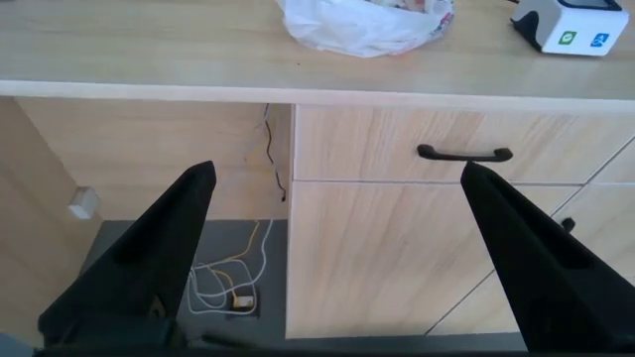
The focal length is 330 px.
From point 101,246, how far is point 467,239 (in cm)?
126.4

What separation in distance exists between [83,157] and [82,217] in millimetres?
252

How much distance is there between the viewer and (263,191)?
1.185 m

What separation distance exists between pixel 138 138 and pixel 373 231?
0.798 meters

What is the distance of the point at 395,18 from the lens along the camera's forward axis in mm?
341

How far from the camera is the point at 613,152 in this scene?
0.435m

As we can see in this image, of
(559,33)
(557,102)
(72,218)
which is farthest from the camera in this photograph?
(72,218)

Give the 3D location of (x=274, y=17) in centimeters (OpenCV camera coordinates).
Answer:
(-6.0, -23.5, 46.0)

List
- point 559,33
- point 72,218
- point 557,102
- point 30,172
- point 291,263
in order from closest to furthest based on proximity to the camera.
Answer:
point 557,102, point 559,33, point 291,263, point 30,172, point 72,218

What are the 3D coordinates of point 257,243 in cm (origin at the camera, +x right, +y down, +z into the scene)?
(-22.8, 23.2, 125.8)

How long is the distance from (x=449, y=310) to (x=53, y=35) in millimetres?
995

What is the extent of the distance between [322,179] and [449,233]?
0.278m

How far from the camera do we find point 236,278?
1.178 metres

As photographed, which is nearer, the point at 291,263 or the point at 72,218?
the point at 291,263

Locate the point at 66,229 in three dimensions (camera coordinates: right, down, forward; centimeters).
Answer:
(-82.9, 15.4, 107.5)

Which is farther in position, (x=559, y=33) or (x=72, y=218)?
(x=72, y=218)

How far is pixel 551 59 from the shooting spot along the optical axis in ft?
1.440

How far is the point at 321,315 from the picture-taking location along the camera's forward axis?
0.871 metres

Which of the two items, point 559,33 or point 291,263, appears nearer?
point 559,33

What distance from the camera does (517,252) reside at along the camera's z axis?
0.096 m

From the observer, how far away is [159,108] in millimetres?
912

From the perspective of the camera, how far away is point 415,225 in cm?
55.0

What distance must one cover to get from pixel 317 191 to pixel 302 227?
9.6 cm
